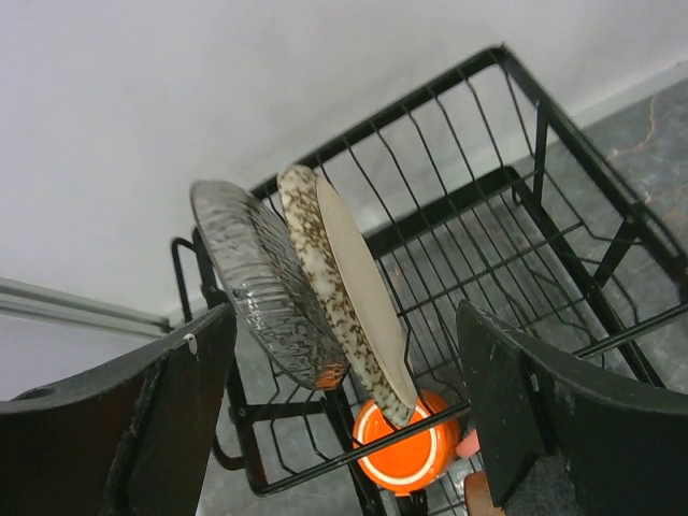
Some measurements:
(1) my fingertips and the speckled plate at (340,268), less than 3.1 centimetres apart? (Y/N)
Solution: N.
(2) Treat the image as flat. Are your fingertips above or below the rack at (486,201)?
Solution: Below.
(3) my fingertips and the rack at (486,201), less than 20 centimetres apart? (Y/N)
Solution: N.
